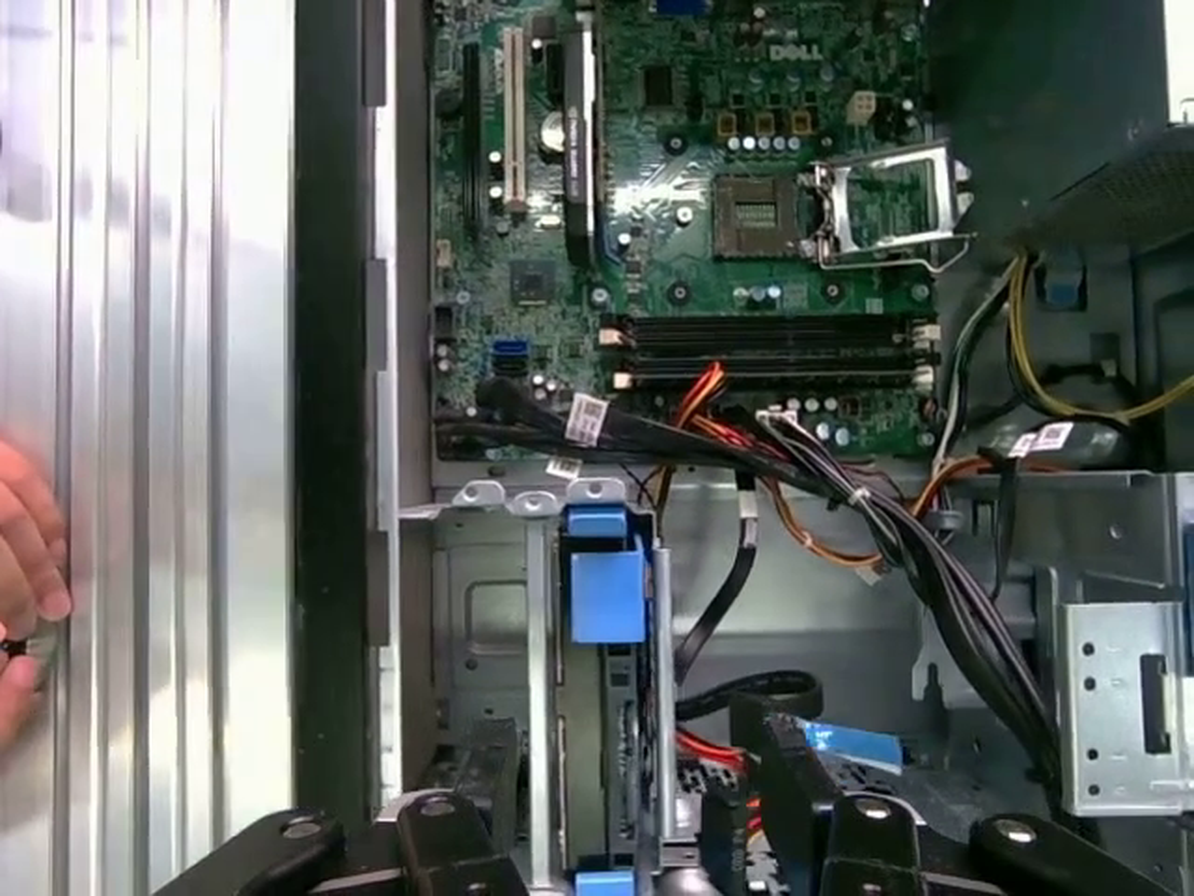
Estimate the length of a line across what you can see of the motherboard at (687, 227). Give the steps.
Physical size: about 23.7 cm
Edge pixels: (435, 227), (931, 227)
Size in the image = 931 - 435 = 496 px
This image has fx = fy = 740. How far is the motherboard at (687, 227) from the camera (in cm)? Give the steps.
Distance = focal length * physical size / size in the image = 740 * 23.7 / 496 = 35.4 cm
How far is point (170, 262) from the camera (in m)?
0.377
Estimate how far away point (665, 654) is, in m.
0.224
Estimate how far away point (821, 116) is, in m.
0.363
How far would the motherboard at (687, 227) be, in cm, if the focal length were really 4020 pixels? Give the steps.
Distance = focal length * physical size / size in the image = 4020 * 23.7 / 496 = 192.1 cm
